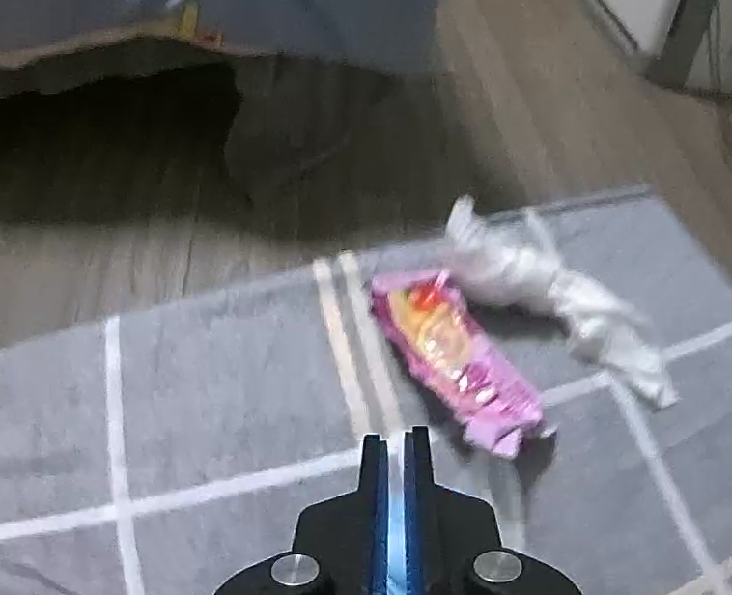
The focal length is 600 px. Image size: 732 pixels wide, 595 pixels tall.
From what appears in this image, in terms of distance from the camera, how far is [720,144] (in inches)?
32.28

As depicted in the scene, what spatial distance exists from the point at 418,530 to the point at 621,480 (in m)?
0.207

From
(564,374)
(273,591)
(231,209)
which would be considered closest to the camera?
(273,591)

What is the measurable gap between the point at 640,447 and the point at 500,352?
0.285 feet

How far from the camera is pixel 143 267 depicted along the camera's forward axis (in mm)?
618

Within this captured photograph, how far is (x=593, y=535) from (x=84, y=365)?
260mm

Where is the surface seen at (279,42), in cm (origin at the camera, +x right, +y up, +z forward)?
(-8.4, 24.3, 52.6)

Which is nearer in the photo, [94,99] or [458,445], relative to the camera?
[458,445]

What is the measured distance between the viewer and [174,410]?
0.269 meters

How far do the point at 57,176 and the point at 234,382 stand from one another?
58.5 centimetres

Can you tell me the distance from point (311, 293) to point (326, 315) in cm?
1.6

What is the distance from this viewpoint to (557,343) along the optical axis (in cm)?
29.9

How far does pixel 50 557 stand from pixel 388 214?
0.529 m

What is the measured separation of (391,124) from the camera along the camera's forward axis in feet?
2.572

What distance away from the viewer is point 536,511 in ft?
0.807

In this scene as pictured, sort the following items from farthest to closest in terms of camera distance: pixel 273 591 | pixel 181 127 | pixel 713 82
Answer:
pixel 713 82
pixel 181 127
pixel 273 591

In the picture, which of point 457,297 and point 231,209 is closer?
point 457,297

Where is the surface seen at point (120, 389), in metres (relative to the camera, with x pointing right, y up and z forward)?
(-0.122, -0.045, 0.274)

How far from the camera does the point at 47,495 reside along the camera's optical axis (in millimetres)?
239

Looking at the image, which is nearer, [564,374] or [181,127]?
[564,374]

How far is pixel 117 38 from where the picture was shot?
1.772 feet

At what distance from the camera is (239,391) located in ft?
0.912

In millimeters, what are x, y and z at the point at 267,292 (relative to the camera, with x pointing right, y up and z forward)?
(-52, 3, 311)
